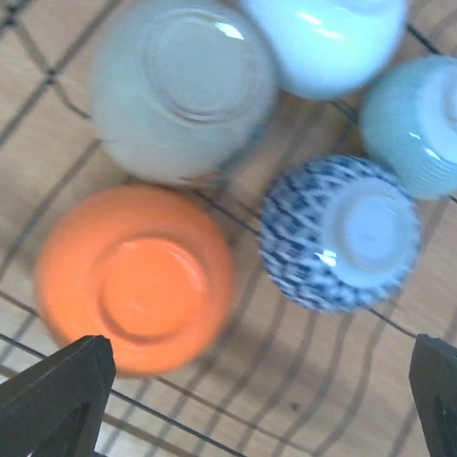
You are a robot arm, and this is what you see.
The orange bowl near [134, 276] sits 18 centimeters from the camera.
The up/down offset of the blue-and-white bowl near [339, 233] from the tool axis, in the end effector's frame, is 3 centimeters down.
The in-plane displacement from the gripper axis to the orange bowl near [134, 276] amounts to 6 centimeters left and 3 centimeters down.
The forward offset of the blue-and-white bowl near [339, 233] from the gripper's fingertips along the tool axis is 12 centimeters.
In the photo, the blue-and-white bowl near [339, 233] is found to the right of the gripper.
